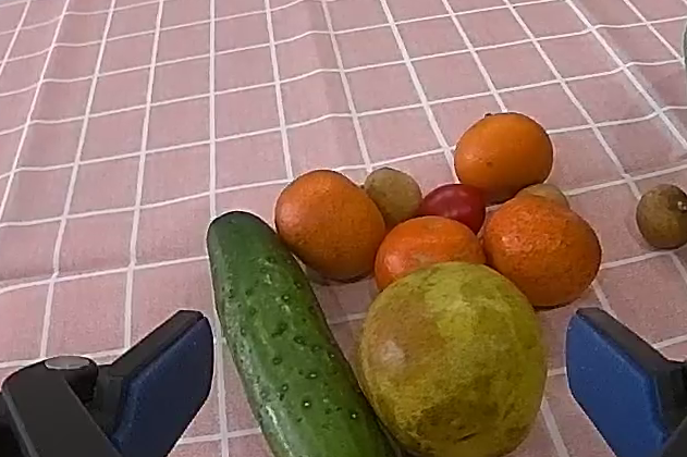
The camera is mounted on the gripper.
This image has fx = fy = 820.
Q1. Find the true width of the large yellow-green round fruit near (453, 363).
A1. 5.8 cm

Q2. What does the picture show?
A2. A gripper's view of a cucumber and assorted round fruits on a pink cloth with a white grid pattern.

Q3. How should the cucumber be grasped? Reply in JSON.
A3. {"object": "cucumber", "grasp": "close the fingers across its narrow width near the middle", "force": "gentle but firm", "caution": "avoid bumping the round fruit beside it"}

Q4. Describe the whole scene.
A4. A dark green cucumber lies beside a large yellow-green round fruit on a pink cloth with white grid lines. Behind them are several orange citrus fruits, a small red fruit and a few small brownish round fruits. Two gripper fingers with blue pads reach in from the bottom corners.

